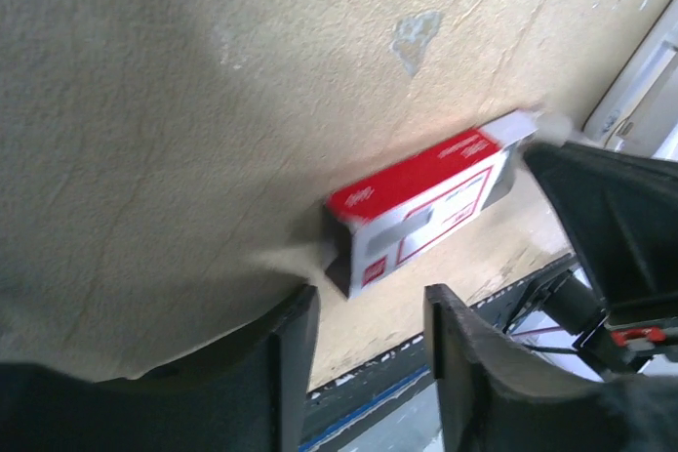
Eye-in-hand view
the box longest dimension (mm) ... 96
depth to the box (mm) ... 124
